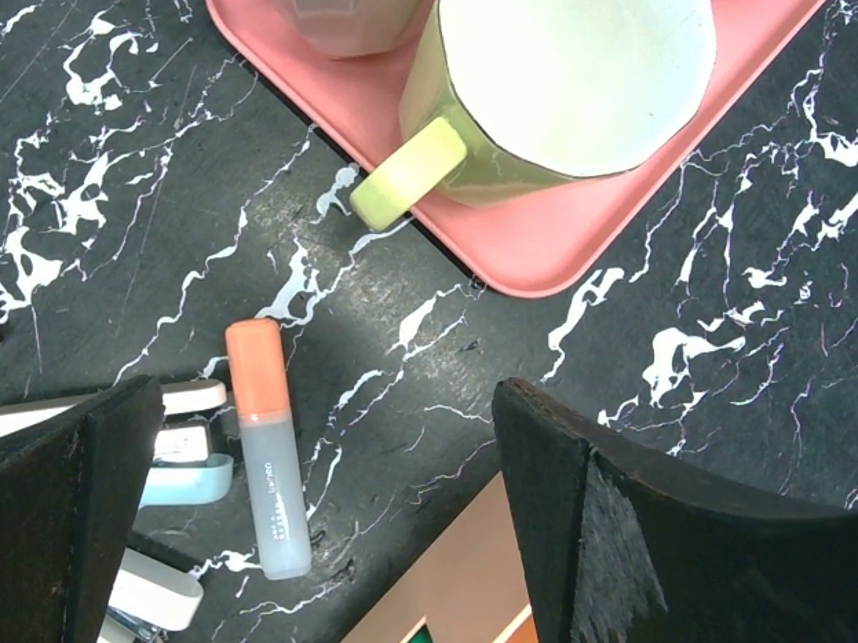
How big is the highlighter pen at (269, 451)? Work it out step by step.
Real span ≈ 11.7 cm
Edge pixels: (250, 319), (288, 577)
Apparent span = √((288 - 250)² + (577 - 319)²) = 261 px
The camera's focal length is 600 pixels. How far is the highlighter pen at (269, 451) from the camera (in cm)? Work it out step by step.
Distance from the camera = focal length × real span / apparent span = 600 × 11.7 / 261 = 26.9 cm
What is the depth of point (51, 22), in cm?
26.3
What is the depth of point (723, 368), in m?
0.298
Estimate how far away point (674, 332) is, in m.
0.295
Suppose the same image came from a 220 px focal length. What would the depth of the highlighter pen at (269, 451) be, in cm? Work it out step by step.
Distance from the camera = focal length × real span / apparent span = 220 × 11.7 / 261 = 9.9 cm
